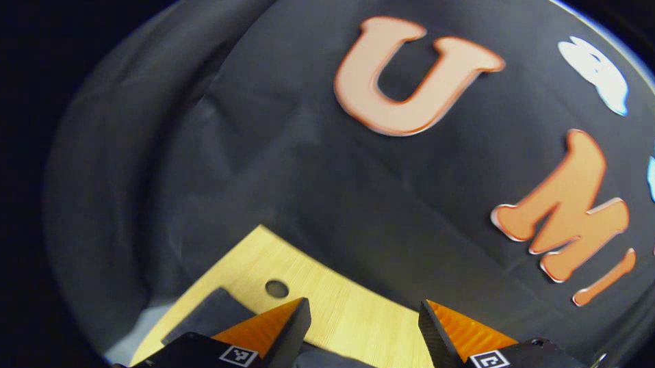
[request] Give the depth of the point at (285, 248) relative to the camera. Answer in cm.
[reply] ~61.8cm
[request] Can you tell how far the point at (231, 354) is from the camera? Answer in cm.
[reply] ~6.0cm
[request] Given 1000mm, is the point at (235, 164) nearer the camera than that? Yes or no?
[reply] yes
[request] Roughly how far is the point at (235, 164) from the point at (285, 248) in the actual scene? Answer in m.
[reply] ~0.334m
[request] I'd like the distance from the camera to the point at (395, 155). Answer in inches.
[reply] ~18.2in
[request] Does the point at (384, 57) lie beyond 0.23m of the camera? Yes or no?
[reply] yes
